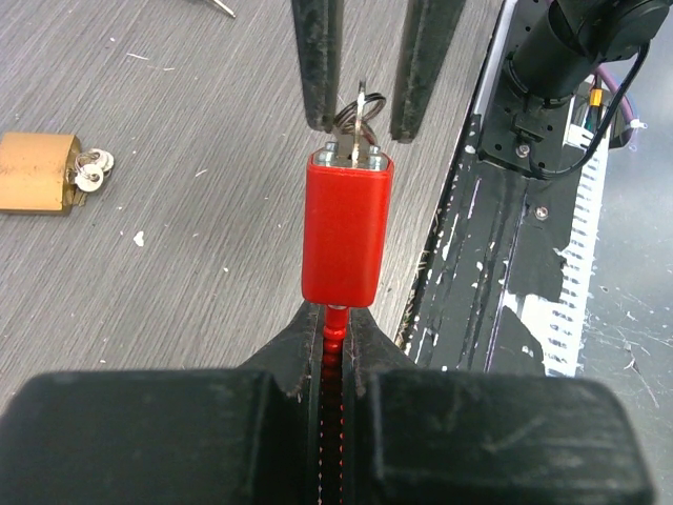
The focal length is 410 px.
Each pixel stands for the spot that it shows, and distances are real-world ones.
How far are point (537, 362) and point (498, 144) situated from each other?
0.583ft

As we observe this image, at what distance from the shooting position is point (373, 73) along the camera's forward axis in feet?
1.166

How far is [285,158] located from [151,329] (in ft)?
0.512

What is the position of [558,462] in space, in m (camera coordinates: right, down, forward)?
(0.016, 0.015, 0.030)

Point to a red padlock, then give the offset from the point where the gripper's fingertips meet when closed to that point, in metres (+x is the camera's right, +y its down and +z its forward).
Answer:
(347, 226), offset (0.004, -0.023, -0.066)

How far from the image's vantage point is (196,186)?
0.986 ft

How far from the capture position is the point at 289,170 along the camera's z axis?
31.6 centimetres

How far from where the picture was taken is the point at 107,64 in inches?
12.53

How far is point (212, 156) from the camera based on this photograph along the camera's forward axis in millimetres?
310

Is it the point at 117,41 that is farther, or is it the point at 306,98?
the point at 117,41

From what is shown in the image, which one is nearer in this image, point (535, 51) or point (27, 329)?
point (27, 329)

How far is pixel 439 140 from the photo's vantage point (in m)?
0.346

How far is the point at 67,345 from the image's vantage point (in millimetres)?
257

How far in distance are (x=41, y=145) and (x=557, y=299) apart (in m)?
0.387

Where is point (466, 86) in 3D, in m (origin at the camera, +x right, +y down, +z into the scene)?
(0.116, -0.150, 0.367)

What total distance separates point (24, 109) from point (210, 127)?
13.2 centimetres

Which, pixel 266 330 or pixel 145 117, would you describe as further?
pixel 145 117

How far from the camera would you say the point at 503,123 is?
1.154ft
